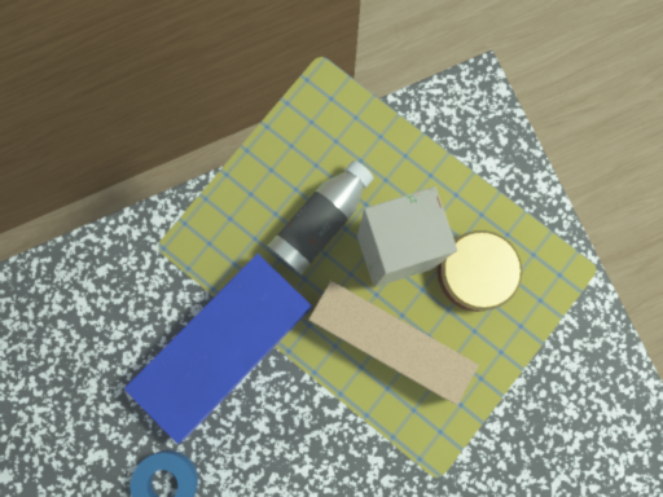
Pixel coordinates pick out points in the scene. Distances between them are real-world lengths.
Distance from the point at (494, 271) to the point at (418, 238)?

roughly 15.4 centimetres

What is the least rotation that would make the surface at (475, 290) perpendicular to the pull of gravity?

roughly 0 degrees

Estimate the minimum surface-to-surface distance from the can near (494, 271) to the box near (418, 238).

roughly 0.7 centimetres

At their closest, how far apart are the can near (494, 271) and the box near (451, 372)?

roughly 4.7 centimetres

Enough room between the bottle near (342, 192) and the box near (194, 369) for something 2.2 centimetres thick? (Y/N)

N

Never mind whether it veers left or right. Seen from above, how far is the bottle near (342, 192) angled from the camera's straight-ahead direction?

roughly 41 degrees

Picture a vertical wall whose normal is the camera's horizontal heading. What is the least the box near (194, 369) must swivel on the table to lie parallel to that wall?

roughly 46 degrees

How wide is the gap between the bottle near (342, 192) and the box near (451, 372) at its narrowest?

roughly 3.0 centimetres

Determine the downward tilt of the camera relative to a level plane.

roughly 82 degrees

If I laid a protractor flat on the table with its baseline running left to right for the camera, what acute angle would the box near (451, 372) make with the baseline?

roughly 30 degrees

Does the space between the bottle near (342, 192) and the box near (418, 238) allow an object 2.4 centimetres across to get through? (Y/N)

N

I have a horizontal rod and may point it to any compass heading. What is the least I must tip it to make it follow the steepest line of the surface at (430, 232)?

roughly 0 degrees

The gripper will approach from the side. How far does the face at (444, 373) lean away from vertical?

roughly 90 degrees

